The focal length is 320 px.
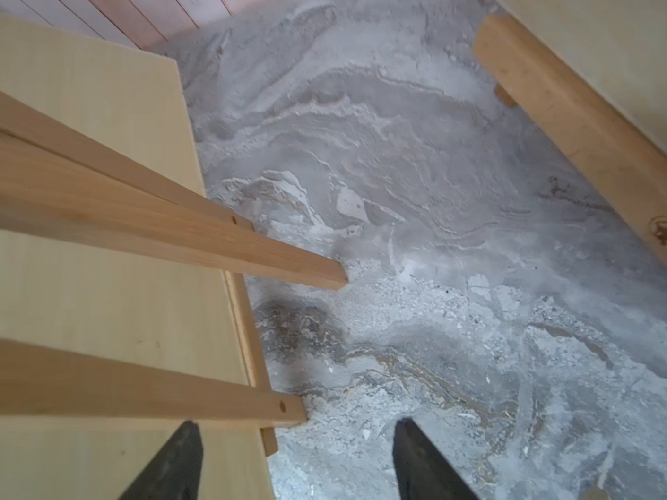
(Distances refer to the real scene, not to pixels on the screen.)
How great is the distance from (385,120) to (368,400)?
0.209 meters

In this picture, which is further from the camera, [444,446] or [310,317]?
[310,317]

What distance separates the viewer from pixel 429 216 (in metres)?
0.244

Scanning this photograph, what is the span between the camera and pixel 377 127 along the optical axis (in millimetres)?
278

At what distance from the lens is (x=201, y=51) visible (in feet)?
1.352

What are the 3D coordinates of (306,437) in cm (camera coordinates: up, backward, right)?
(-13.6, -24.1, -2.2)

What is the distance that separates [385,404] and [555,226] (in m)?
0.153

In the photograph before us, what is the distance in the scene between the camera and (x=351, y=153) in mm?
283

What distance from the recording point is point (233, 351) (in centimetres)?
21.9

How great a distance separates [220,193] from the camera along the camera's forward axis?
1.110 ft

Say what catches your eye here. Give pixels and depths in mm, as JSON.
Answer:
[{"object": "loose honey-brown bar", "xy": [601, 175], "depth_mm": 167}]

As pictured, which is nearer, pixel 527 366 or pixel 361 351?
pixel 527 366

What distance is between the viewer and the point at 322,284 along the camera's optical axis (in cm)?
23.4

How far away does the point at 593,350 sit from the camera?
0.192 metres

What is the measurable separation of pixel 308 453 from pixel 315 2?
0.405 meters

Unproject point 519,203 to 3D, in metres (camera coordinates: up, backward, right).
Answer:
(0.028, -0.223, 0.120)

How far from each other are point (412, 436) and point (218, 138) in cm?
35.8

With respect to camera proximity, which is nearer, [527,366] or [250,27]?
[527,366]
